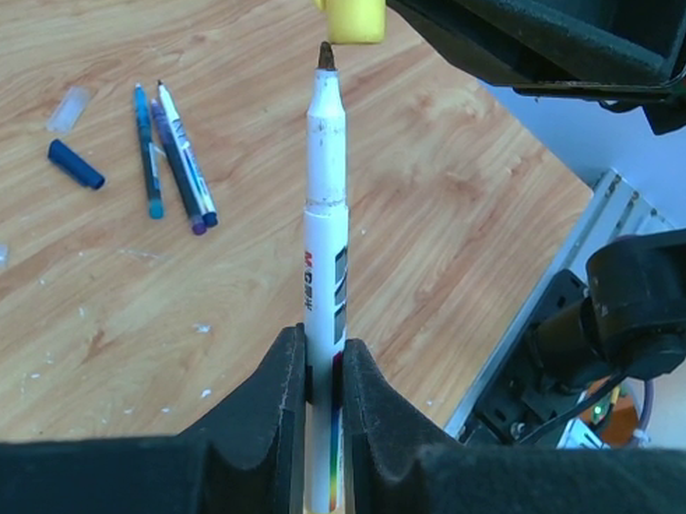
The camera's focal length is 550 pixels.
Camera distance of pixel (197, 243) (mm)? about 382 millimeters
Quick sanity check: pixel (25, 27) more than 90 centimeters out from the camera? nope
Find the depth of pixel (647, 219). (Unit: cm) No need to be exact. about 65 centimeters
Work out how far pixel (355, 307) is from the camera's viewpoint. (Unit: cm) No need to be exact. about 41 centimeters
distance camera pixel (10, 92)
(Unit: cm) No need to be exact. about 38 centimeters
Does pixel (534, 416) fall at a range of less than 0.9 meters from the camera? yep
